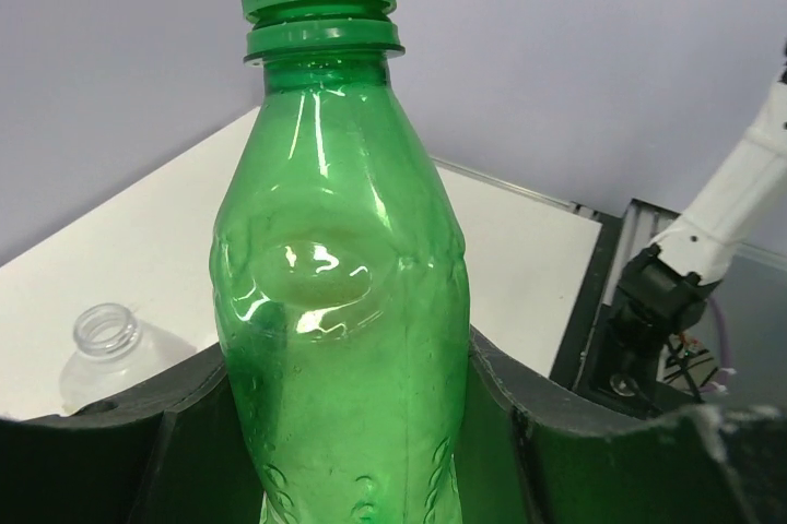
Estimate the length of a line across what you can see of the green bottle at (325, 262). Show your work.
Physical size ≈ 5.0 cm
Endpoints: (210, 262), (464, 262)
Size in pixels = 464 - 210 = 254 px
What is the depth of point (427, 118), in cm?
89.4
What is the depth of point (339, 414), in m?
0.09
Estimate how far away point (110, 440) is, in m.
0.03
